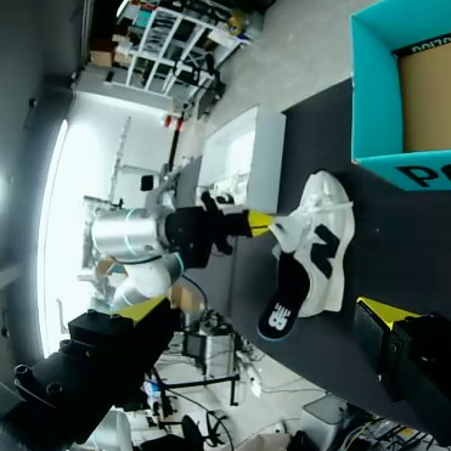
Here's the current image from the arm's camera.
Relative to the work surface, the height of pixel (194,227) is 27.1 centimeters.
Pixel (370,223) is 0.0 centimeters above the work surface.
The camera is 41.2 centimeters above the work surface.
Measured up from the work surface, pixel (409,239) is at 0.0 centimeters.
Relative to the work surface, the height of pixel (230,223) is 20.6 centimeters.
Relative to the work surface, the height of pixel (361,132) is 14.1 centimeters.
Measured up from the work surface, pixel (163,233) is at 30.7 centimeters.
